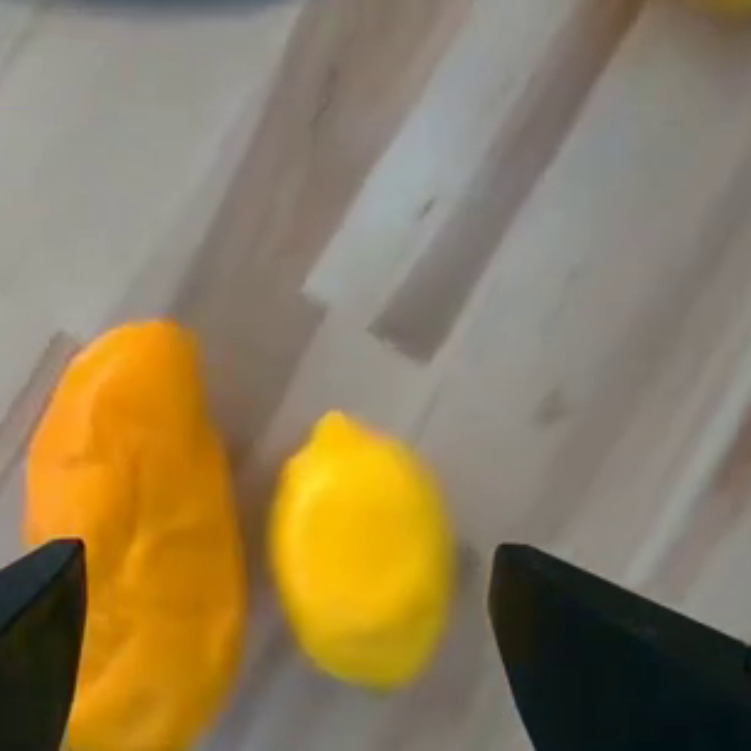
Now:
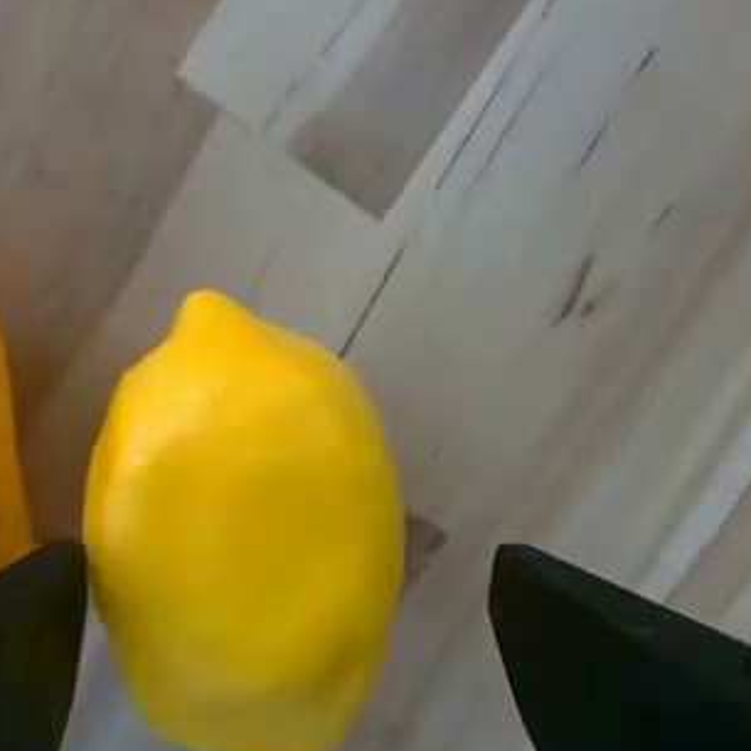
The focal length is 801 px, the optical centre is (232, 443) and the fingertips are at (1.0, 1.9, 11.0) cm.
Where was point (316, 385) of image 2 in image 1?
[399, 465]
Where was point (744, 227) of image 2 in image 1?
[654, 364]
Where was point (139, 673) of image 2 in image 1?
[303, 620]
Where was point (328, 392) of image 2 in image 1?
[410, 461]
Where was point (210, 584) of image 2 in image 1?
[340, 570]
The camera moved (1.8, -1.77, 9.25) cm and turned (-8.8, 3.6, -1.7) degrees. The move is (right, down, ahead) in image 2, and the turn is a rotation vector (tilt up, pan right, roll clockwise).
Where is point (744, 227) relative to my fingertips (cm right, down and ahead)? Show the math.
In image 1: (654, 364)
Lens distortion: small
Without the rotation = (654, 364) rotated by (8.8, -3.6, 1.7) degrees = (605, 253)
Parallax in x = 605 - 744 = -139 px
Pixels from centre = 605 - 232 = 373 px
Depth = (focal length · move right - pixels from centre · move ahead) / parallax = (801 · 1.8 - 373 · 9.25) / (-139) = (1441.8 - 3450.25) / (-139) = -2008.45 / (-139) = 14.4 cm
Right of the camera ≈ 9.3 cm
Down from the camera ≈ -4.0 cm
Offset = (right, down, depth) - fingertips = (9.3, -4.0, 14.4) - (1.0, 1.9, 11.0) = (8.3, -5.9, 3.4) cm
Between the fingers? no
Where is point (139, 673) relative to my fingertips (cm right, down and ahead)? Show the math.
In image 1: (303, 620)
Lens distortion: small
Without the rotation = (303, 620) rotated by (8.8, -3.6, 1.7) degrees = (248, 495)
Parallax in y = 495 - 673 = -178 px
Pixels from centre = 495 - 443 = 52 px
Depth = (focal length · move down - pixels from centre · move ahead) / parallax = (801 · (-1.77) - 52 · 9.25) / (-178) = (-1417.77 - 481) / (-178) = -1898.77 / (-178) = 10.7 cm
Right of the camera = (x - centre x) · depth / focal length = (139 - 232) · 10.7 / 801 = -1.2 cm
Down from the camera = (y - centre y) · depth / focal length = (673 - 443) · 10.7 / 801 = 3.1 cm
Offset = (right, down, depth) - fingertips = (-1.2, 3.1, 10.7) - (1.0, 1.9, 11.0) = (-2.2, 1.2, -0.3) cm
Between the fingers? maybe
